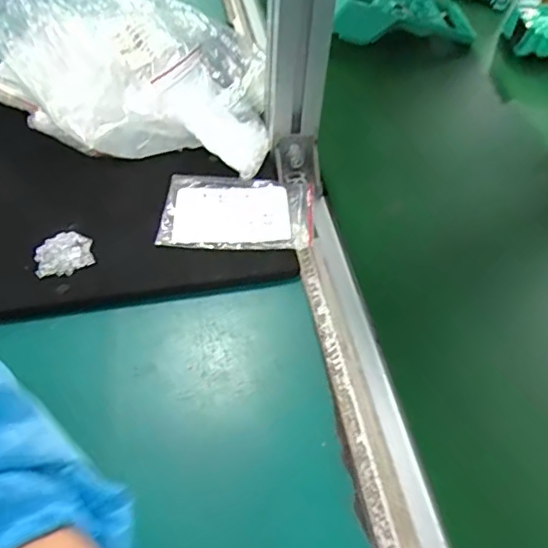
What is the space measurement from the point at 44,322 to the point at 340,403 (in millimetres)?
210

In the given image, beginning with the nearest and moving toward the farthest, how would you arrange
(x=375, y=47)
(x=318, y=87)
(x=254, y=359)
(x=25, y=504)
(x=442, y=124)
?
1. (x=25, y=504)
2. (x=254, y=359)
3. (x=318, y=87)
4. (x=442, y=124)
5. (x=375, y=47)

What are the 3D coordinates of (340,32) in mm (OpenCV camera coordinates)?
(73, -267, 601)

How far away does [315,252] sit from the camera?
0.423 meters

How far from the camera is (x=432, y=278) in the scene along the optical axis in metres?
0.548

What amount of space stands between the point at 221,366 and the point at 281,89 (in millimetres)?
222

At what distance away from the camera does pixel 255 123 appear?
0.481m

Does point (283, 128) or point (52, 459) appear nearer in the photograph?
point (52, 459)

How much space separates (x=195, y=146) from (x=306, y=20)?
140 millimetres

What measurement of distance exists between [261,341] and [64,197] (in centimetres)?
31.5

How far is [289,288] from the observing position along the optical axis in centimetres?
40.1

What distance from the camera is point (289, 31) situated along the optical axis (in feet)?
1.268

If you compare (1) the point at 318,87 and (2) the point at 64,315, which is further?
(1) the point at 318,87

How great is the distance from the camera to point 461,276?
21.99 inches

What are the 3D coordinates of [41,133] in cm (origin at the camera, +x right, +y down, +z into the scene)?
(-20.2, -12.2, 47.1)

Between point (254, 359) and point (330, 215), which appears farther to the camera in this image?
point (330, 215)

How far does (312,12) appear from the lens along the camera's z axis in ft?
1.243

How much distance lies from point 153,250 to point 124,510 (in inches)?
7.79

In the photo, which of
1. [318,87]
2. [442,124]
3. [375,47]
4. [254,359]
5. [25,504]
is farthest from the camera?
[375,47]

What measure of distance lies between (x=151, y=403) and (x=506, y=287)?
40.4cm

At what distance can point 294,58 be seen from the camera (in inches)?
16.05

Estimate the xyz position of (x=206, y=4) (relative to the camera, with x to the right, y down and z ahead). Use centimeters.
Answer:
(-8.5, -33.8, 67.9)

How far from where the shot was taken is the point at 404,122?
58.3 cm
